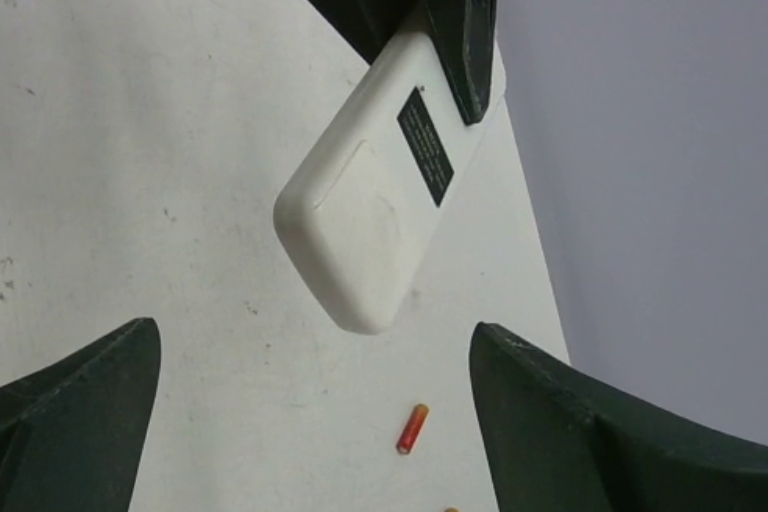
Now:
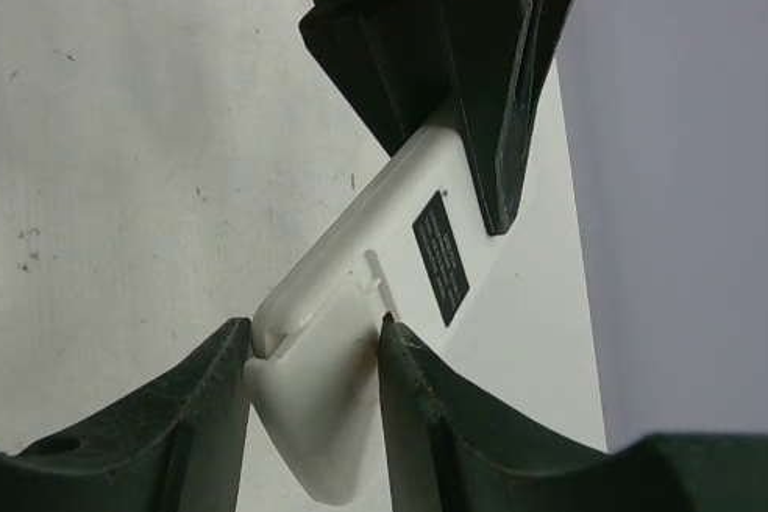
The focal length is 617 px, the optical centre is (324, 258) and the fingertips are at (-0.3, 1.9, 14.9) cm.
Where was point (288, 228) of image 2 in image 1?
[256, 242]
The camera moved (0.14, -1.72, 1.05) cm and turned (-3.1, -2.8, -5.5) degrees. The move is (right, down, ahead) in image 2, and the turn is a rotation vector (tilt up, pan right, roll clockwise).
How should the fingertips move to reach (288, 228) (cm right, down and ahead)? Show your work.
In image 1: (256, 242)
Lens distortion: small
With the camera's turn undone = (256, 242) rotated by (3.1, 2.8, 5.5) degrees = (290, 204)
Disparity in y = 204 − 228 = -24 px
Pixels from centre = 204 − 258 = -54 px
Depth = (focal length × move down − pixels from centre × move ahead) / disparity = (617 × (-1.72) − (-54) × 1.05) / (-24) = (-1061.24 − (-56.7)) / (-24) = -1004.54 / (-24) = 41.9 cm
Right of the camera = (x − centre x) × depth / focal length = (288 − 324) × 41.9 / 617 = -2.4 cm
Down from the camera = (y − centre y) × depth / focal length = (228 − 258) × 41.9 / 617 = -2.0 cm
From the fingertips = (right, down, depth) − fingertips = (-2.4, -2.0, 41.9) − (-0.3, 1.9, 14.9) = (-2.1, -3.9, 27.0) cm
Between the fingers? no
